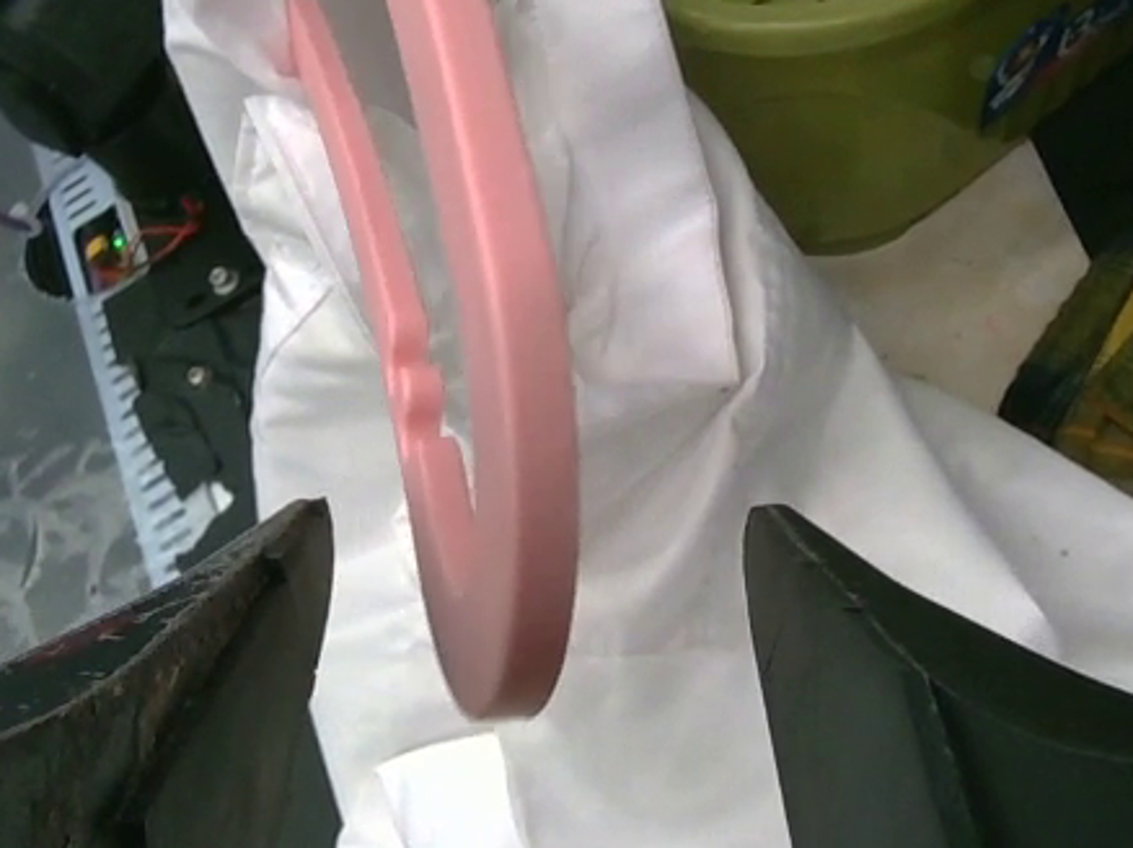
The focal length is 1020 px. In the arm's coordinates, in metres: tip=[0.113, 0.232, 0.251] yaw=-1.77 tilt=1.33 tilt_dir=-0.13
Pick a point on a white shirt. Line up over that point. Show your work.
White shirt: pixel (676, 585)
Where the gripper would land: (694, 678)
Error right in the image: about -0.002 m
Error up in the image: about 0.024 m
Image right, in the arm's axes = (cos(yaw), sin(yaw)) = (cos(-1.77), sin(-1.77)) = (-0.198, -0.980)
Image up, in the arm's axes = (-sin(yaw), cos(yaw)) = (0.980, -0.198)
Move = error right * image right + error up * image up = -0.002 * (-0.198, -0.980) + 0.024 * (0.980, -0.198) = (0.024, -0.003) m
New position = tip + move = (0.113, 0.232) + (0.024, -0.003) = (0.137, 0.229) m
Distance to move = sqrt(0.024^2 + (-0.003)^2) = 0.024 m
Already lined up (within 0.02 m)? 0.024 >= 0.02, so no
